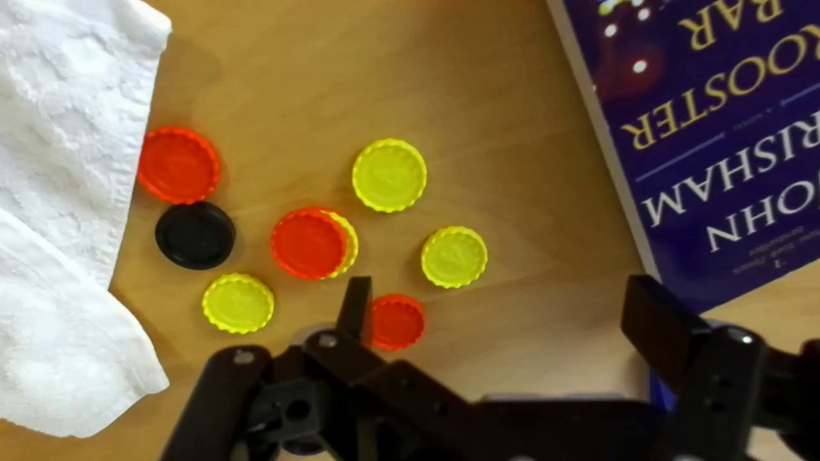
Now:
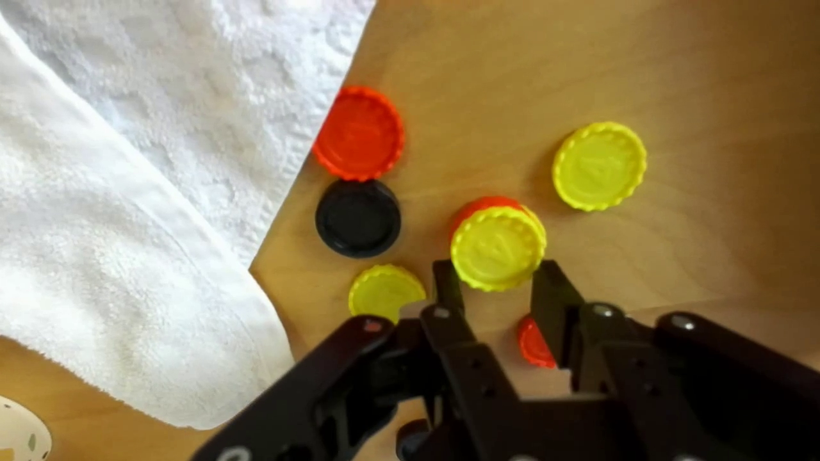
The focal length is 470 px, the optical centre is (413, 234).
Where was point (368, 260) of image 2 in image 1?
[212, 271]
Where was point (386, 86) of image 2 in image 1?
[196, 124]
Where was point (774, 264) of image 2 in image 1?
[561, 242]
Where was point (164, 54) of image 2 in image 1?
out of view
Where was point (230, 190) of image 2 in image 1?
[76, 221]
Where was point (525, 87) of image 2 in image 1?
[313, 116]
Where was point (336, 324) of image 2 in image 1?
[200, 330]
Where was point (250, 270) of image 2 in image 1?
[109, 289]
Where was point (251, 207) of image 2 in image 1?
[97, 234]
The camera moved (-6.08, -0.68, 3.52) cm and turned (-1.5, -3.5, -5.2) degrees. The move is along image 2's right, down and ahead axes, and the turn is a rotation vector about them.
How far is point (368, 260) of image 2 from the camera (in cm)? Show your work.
In image 1: (212, 271)
Lens distortion: small
Corrected for the turn = (212, 271) rotated by (1.5, 3.5, 5.2) degrees = (243, 241)
Parallax in x = 243 - 368 = -125 px
Pixels from centre = 243 - 413 = -170 px
Depth = (focal length × move right - pixels from centre × move ahead) / parallax = (470 × (-6.08) - (-170) × 3.52) / (-125) = (-2857.6 - (-598.4)) / (-125) = -2259.2 / (-125) = 18.1 cm
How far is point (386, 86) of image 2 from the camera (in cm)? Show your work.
In image 1: (196, 124)
Lens distortion: small
Corrected for the turn = (196, 124) rotated by (1.5, 3.5, 5.2) degrees = (240, 96)
Parallax in x = 240 - 386 = -146 px
Pixels from centre = 240 - 413 = -173 px
Depth = (focal length × move right - pixels from centre × move ahead) / parallax = (470 × (-6.08) - (-173) × 3.52) / (-146) = (-2857.6 - (-608.96)) / (-146) = -2248.64 / (-146) = 15.4 cm
